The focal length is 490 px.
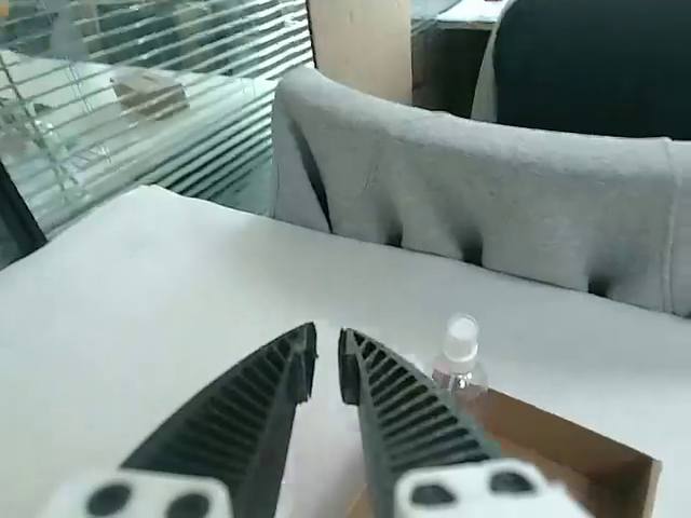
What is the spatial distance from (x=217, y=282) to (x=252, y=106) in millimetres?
516

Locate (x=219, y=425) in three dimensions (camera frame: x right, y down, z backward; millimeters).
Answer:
(-25, 31, -91)

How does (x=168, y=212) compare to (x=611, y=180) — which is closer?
(x=611, y=180)

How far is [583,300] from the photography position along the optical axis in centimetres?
47.9

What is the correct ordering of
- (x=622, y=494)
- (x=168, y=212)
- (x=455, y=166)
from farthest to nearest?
(x=168, y=212) > (x=455, y=166) > (x=622, y=494)

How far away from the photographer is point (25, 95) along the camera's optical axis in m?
0.625

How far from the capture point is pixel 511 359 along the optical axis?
1.422ft

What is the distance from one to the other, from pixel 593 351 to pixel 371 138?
28.9cm

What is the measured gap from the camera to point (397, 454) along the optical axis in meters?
0.085

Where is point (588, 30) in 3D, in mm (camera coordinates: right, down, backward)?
(280, -275, -587)

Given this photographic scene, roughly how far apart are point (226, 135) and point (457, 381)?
749 mm

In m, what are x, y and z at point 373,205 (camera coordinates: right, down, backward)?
(0.019, -0.061, -0.549)

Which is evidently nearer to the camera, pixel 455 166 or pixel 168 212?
pixel 455 166

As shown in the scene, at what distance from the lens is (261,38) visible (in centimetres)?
93.3

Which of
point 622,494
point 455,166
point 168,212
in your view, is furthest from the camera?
point 168,212

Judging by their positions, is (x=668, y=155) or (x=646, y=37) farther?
(x=646, y=37)

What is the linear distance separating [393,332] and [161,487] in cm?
40.6

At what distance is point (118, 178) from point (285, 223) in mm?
323

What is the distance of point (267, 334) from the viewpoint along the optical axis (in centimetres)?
48.6

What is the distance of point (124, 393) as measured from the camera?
449 millimetres

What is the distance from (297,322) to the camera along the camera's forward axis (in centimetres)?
49.4

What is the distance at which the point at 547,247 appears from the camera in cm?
47.2

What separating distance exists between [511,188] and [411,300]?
14.7cm
